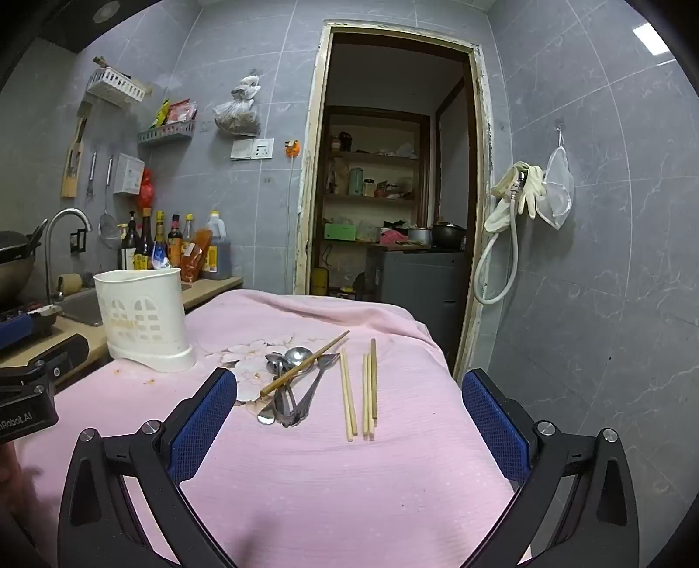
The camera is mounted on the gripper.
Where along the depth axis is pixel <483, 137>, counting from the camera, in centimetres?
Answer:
89.0 cm, roughly.
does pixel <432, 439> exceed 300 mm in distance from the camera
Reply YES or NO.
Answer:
NO.
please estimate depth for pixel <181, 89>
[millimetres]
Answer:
Looks like 808 mm.
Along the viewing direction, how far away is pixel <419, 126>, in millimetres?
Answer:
Its depth is about 1989 mm.
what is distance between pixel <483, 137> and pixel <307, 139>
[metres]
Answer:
I get 0.729 m.
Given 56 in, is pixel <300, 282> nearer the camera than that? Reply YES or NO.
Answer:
YES.
